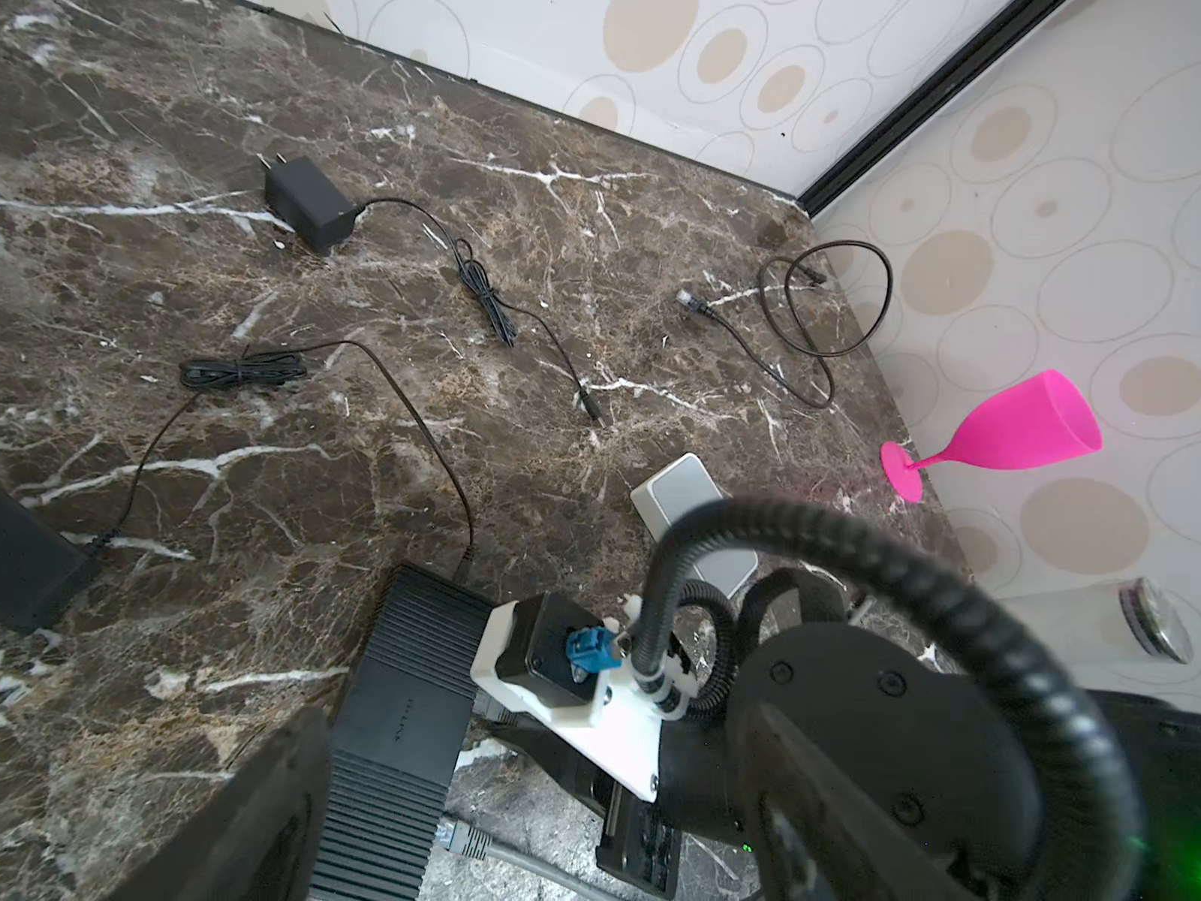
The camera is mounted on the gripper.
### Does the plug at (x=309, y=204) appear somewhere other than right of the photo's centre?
Yes.

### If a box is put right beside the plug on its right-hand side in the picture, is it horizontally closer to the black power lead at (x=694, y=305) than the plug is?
Yes.

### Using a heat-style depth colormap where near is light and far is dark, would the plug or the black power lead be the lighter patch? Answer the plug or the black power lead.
The plug.

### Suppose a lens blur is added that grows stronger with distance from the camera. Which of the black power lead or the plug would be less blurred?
The plug.

